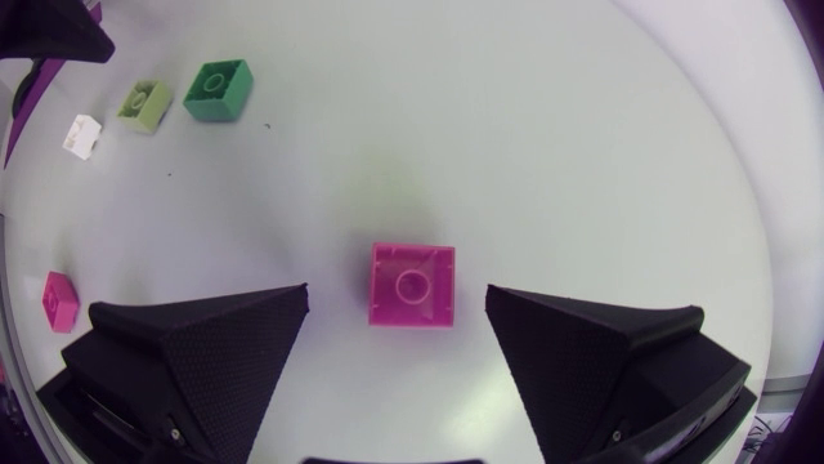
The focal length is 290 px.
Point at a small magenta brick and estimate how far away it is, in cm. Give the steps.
Location: (413, 268)
Edges: (371, 283), (452, 288)
Apparent size = √((452 − 371)² + (288 − 283)²) = 81 px
True size ≈ 3.1 cm
Distance = focal length × true size ÷ apparent size = 290 × 3.1 ÷ 81 = 11.1 cm
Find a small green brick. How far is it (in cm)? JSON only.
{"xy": [222, 85], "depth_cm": 12.8}
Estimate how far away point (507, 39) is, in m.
0.182
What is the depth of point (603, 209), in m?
0.149
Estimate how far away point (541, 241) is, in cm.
13.9
